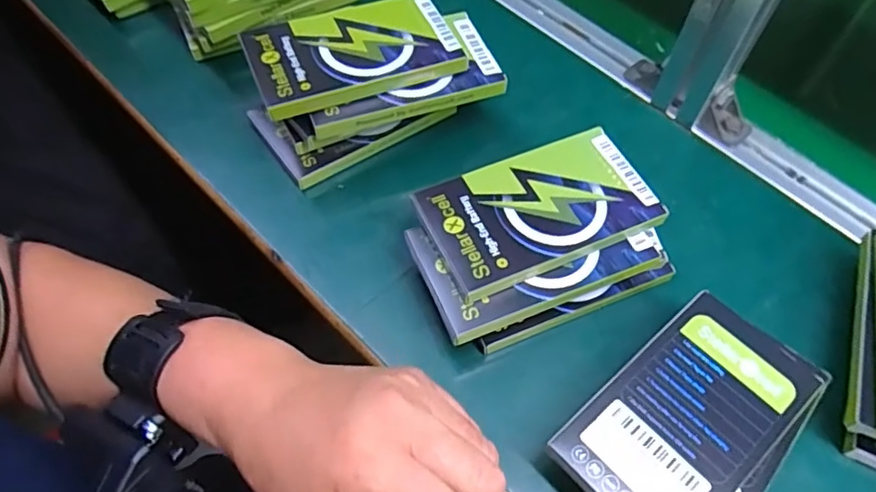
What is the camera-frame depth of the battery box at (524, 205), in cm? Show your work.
Edge pixels: (438, 251), (635, 169)
True size across the view: about 12.8 cm
Size in pixels = sqrt((635 - 438)^2 + (251 - 169)^2) = 213 px
Focal length: about 570 px
Distance = focal length * true size / size in pixels = 570 * 12.8 / 213 = 34.3 cm
